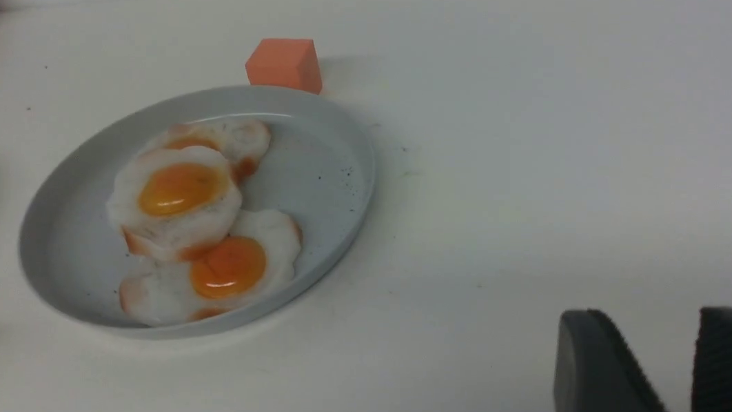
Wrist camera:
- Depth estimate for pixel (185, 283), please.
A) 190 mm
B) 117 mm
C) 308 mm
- C) 308 mm
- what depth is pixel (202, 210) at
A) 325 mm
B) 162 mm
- A) 325 mm
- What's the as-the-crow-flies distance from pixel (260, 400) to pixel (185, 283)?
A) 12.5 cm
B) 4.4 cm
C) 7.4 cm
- C) 7.4 cm
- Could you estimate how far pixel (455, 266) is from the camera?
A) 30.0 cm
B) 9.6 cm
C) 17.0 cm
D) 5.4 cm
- A) 30.0 cm
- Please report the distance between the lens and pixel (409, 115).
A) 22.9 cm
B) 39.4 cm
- B) 39.4 cm
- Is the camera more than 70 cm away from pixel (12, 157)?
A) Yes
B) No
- B) No
